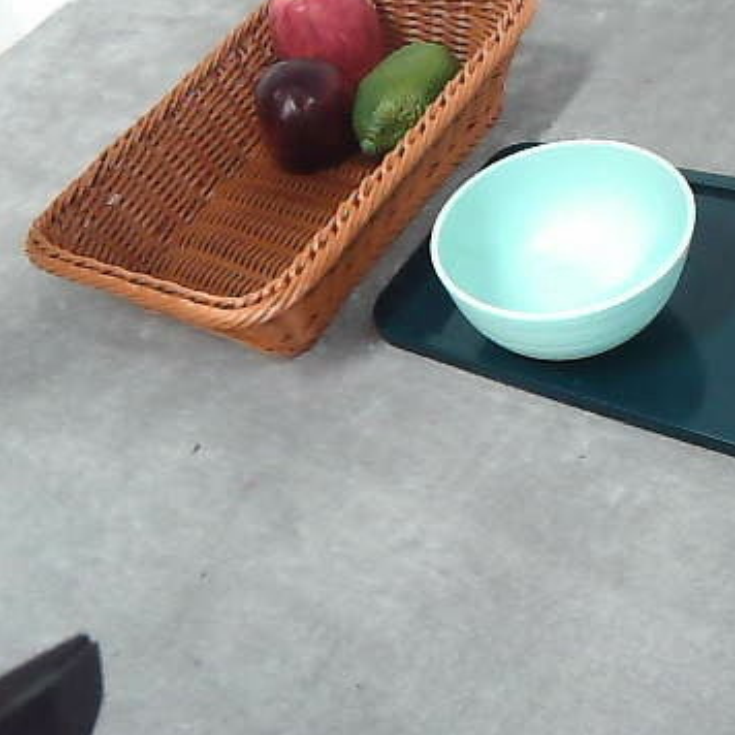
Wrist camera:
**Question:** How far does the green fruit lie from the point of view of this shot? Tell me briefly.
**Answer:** 20.6 inches, roughly.

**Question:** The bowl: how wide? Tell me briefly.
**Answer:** About 4.6 inches, judging by the image.

